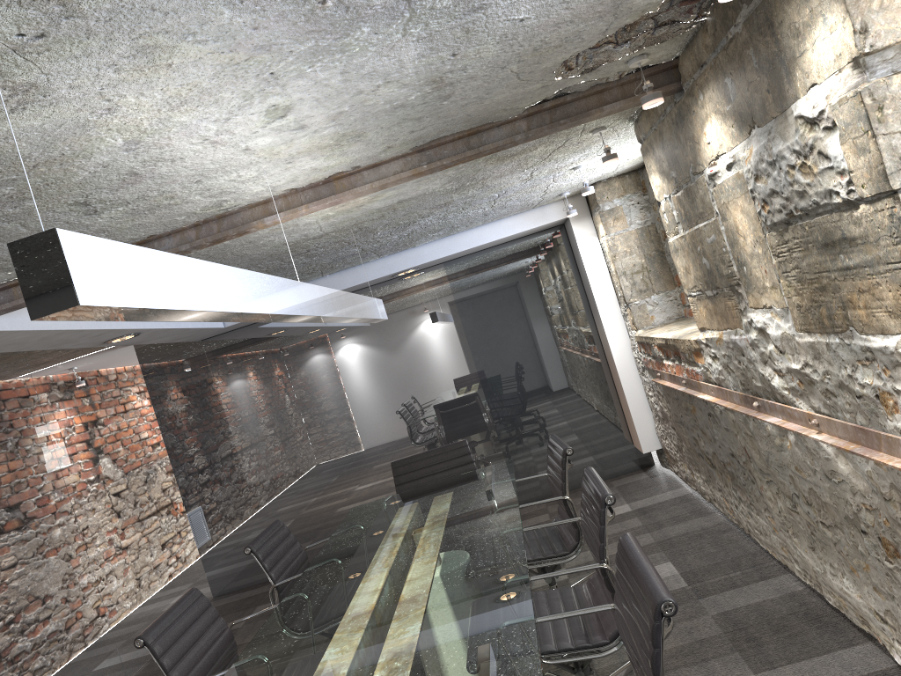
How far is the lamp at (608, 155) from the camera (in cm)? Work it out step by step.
Endpoints: (597, 127), (614, 168)
True span ≈ 20.8 cm
Span in pixels = sqrt((614 - 597)^2 + (168 - 127)^2) = 44 px
Focal length ≈ 780 px
Distance from the camera = focal length * true span / span in pixels = 780 * 20.8 / 44 = 368.7 cm
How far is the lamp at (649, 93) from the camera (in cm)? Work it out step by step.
Endpoints: (634, 56), (653, 107)
True span ≈ 18.8 cm
Span in pixels = sqrt((653 - 634)^2 + (107 - 56)^2) = 54 px
Distance from the camera = focal length * true span / span in pixels = 780 * 18.8 / 54 = 271.6 cm
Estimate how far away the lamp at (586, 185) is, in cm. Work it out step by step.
Endpoints: (578, 164), (589, 195)
True span ≈ 18.7 cm
Span in pixels = sqrt((589 - 578)^2 + (195 - 164)^2) = 33 px
Distance from the camera = focal length * true span / span in pixels = 780 * 18.7 / 33 = 442.0 cm
